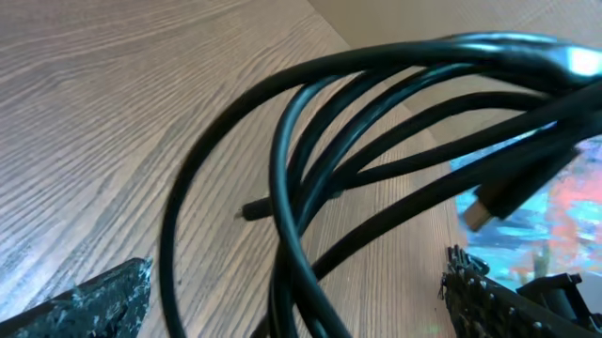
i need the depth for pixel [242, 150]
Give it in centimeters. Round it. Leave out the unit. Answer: 35
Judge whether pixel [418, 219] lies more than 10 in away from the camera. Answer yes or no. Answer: Yes.
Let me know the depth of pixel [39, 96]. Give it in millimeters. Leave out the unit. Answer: 237
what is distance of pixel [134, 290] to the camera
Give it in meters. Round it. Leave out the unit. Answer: 0.09
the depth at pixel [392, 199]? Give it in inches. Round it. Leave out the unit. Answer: 21
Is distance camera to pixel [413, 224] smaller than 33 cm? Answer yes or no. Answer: No.
